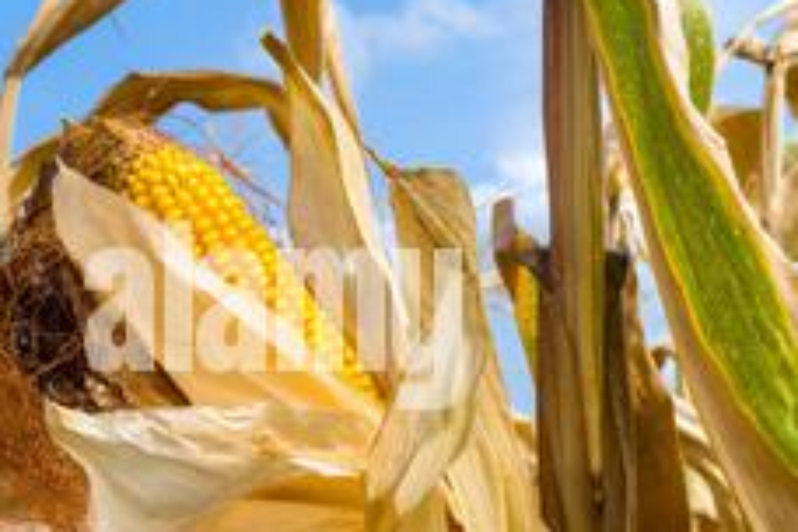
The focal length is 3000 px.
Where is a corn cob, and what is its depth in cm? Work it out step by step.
Position in the image: (218, 232)
Edge pixels: (103, 124), (376, 386)
Size in the image = √((376 - 103)² + (386 - 124)²) = 378 px
Real size ≈ 15.5 cm
Depth = focal length · real size / size in the image = 3000 · 15.5 / 378 = 123.0 cm
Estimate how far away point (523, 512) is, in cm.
114.4
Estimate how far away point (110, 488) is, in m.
1.107
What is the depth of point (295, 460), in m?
1.112
